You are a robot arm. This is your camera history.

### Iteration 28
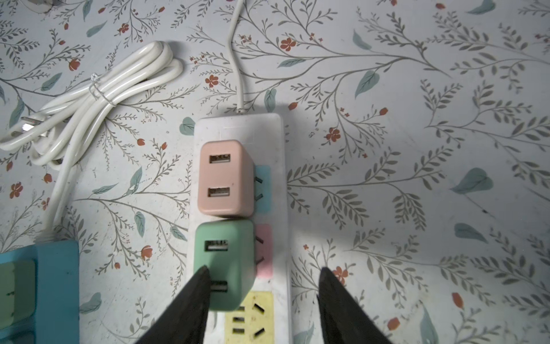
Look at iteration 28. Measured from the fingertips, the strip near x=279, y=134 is 99 millimeters away.
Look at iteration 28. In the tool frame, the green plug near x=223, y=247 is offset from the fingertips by 20 millimeters left, 8 millimeters up and 10 millimeters forward.

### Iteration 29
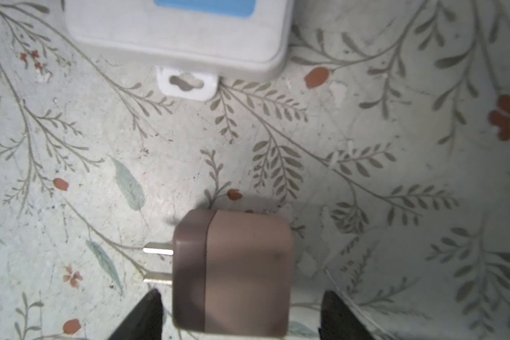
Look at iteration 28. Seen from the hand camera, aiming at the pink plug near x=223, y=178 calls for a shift up.
